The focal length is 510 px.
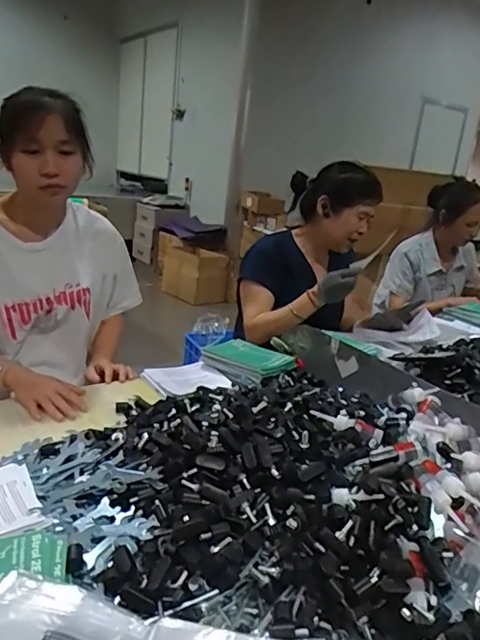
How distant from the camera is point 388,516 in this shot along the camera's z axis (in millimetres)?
608

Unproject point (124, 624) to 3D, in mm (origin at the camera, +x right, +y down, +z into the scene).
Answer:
(-108, 284, 475)

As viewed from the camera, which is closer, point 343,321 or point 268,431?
point 268,431

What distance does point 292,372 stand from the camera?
3.713 feet

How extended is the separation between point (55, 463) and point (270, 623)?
15.66 inches

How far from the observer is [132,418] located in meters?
0.826

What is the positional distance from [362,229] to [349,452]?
31.79 inches

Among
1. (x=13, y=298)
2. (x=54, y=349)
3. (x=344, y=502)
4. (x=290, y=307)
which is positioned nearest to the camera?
(x=344, y=502)

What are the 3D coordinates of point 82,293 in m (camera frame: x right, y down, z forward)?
(-0.355, -0.061, 1.147)

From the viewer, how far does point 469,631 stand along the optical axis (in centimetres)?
53.6

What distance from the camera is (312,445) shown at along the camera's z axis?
28.54 inches

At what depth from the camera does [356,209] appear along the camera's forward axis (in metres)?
1.367

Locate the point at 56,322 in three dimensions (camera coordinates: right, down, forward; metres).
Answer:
(-0.415, 0.005, 1.150)

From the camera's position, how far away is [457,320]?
5.243 ft

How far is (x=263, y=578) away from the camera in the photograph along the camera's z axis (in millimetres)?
556

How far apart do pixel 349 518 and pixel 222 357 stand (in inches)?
24.46

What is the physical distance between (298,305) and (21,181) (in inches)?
28.21

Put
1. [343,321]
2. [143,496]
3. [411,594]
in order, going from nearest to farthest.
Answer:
1. [411,594]
2. [143,496]
3. [343,321]

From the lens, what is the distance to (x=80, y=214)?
1186 mm

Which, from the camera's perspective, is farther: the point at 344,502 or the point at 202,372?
the point at 202,372

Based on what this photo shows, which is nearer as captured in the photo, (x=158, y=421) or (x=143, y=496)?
(x=143, y=496)

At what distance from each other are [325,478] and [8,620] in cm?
37.2

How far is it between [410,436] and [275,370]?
1.262ft
